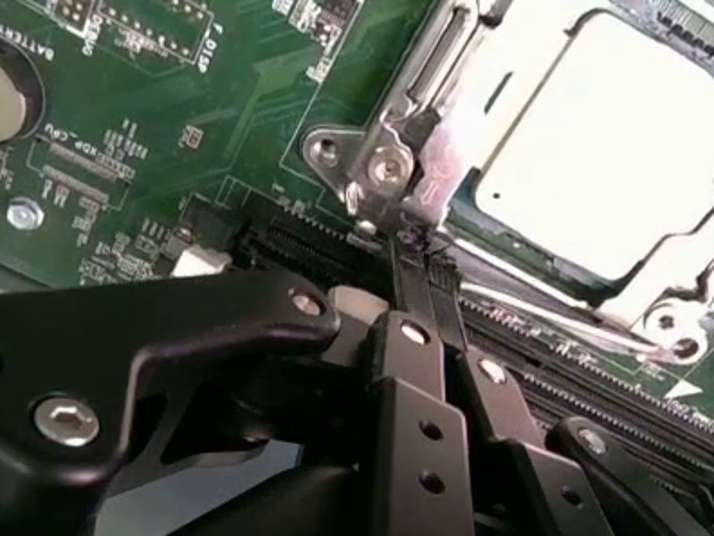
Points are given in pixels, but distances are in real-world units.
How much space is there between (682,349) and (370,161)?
0.087 metres

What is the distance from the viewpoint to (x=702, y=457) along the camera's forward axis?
174mm

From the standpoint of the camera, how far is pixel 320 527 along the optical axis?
7.8 centimetres

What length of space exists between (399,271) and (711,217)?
2.49 inches

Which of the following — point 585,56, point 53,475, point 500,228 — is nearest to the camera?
point 53,475

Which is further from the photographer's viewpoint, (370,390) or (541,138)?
(541,138)

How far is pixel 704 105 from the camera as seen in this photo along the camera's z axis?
13.3 cm

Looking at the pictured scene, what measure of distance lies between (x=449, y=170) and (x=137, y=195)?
6.8 cm

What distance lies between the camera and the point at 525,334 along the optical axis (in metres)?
0.166

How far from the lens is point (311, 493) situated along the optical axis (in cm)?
8.2

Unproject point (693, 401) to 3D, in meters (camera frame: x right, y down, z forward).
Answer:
(0.082, 0.033, 0.172)

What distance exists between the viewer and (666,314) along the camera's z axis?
0.156 metres

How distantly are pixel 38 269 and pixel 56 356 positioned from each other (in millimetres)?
100

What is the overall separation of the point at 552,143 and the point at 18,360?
0.334 feet

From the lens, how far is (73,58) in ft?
0.473

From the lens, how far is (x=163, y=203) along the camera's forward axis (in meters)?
0.157

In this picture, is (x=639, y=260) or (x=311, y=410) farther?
(x=639, y=260)

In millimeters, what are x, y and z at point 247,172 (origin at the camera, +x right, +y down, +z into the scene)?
(-23, -20, 153)

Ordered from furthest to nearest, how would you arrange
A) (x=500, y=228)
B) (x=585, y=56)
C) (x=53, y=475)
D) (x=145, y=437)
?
(x=500, y=228) > (x=585, y=56) > (x=145, y=437) > (x=53, y=475)

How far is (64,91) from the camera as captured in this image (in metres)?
0.148

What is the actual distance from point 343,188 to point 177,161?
36mm

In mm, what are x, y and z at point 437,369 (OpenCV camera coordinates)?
(13, 16, 113)
